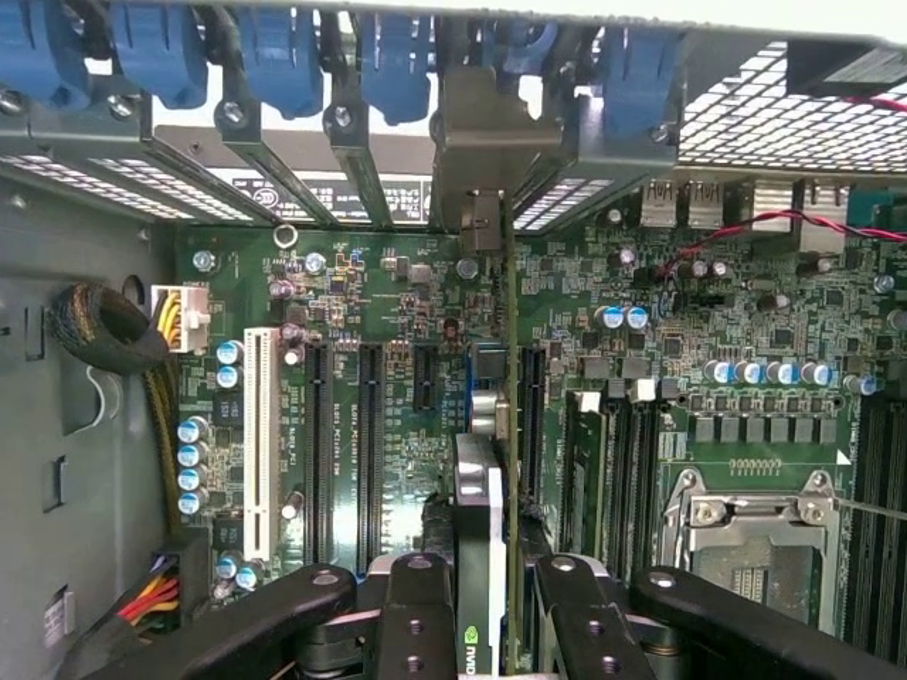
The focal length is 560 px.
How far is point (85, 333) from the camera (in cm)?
14.8
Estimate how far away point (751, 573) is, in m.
0.23
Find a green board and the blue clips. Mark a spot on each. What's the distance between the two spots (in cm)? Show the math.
Green board: at (369, 284), depth ≈ 21.5 cm
Blue clips: at (285, 58), depth ≈ 9.0 cm
Offset across the image ≈ 2.3 cm
Depth offset = 21.5 - 9.0 = 12.5 cm
Distance = √(offset across the image² + depth offset²) = √(2.3² + 12.5²) = 12.7 cm
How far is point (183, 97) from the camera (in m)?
0.10
